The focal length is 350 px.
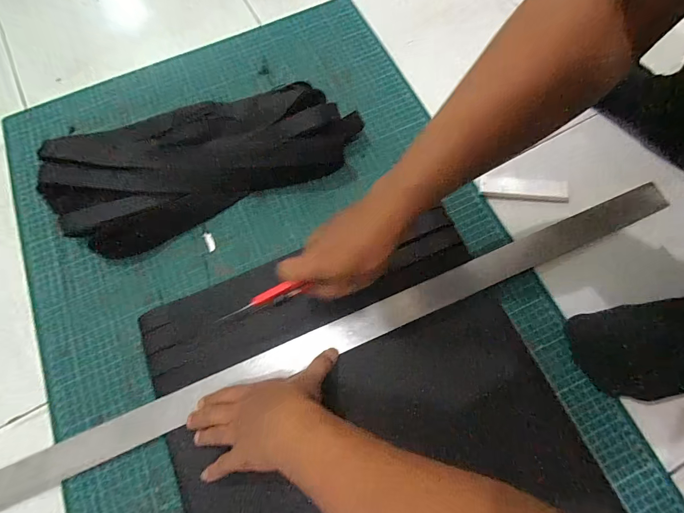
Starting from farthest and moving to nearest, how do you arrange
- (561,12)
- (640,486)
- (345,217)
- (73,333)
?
1. (73,333)
2. (640,486)
3. (345,217)
4. (561,12)

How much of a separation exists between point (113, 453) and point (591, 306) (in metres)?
0.58

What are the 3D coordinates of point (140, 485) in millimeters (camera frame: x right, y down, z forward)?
(-222, 252, 381)

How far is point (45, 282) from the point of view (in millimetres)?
454

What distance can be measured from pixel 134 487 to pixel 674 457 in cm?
59.0

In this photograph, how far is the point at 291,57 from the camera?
542 mm

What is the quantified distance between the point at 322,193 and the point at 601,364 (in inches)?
15.81

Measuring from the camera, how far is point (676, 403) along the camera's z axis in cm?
39.1

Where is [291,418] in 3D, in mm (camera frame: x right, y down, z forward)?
(-40, 130, 278)

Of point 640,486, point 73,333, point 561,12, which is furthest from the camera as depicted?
point 73,333

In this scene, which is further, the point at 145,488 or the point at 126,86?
the point at 126,86

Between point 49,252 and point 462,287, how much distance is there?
546 mm

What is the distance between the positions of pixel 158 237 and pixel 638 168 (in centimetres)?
67.4

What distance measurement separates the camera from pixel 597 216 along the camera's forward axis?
45.9 centimetres

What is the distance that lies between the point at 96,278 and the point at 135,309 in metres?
0.07

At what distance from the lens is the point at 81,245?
1.530 ft

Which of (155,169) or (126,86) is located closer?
(155,169)

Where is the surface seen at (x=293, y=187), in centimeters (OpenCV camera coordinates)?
(-6.8, -9.8, 48.9)

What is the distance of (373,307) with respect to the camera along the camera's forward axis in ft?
1.39

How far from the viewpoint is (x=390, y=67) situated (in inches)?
21.73

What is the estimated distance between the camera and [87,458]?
1.256 ft

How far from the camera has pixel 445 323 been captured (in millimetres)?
420
